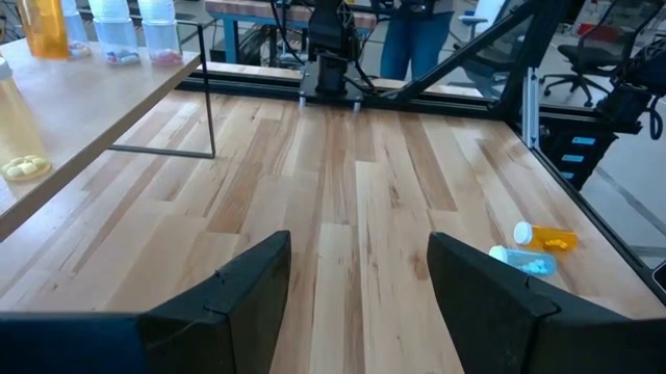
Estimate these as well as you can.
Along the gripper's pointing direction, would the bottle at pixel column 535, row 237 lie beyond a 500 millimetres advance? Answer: no
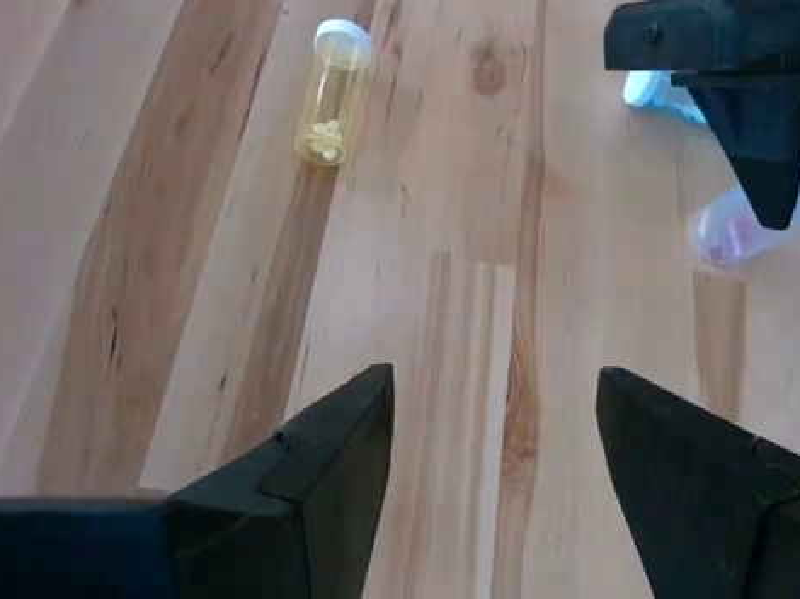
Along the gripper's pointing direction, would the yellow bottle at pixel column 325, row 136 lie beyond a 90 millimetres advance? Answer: yes
